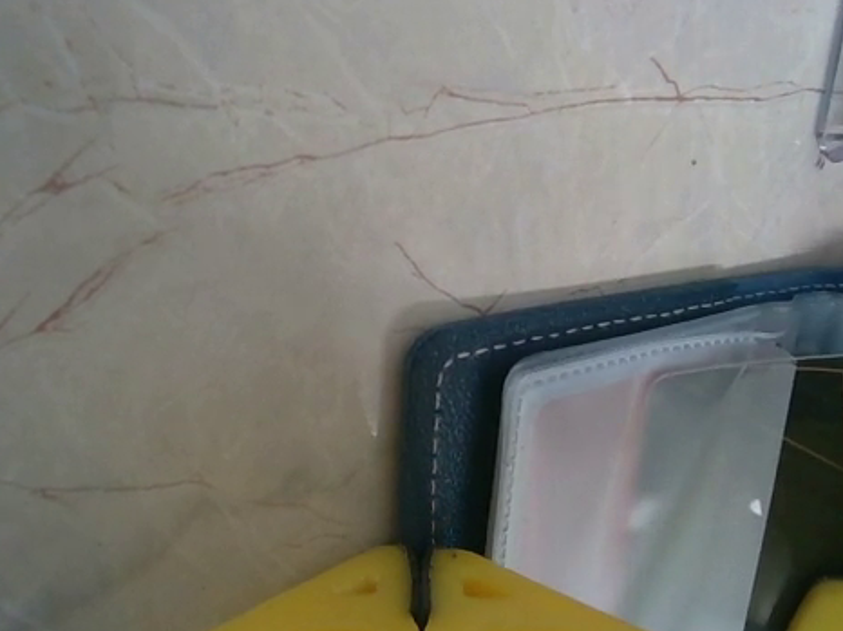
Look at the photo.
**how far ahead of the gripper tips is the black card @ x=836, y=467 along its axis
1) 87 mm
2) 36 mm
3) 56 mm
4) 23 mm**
4

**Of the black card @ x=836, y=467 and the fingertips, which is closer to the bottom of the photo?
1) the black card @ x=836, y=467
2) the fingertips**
2

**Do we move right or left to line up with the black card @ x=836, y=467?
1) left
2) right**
2

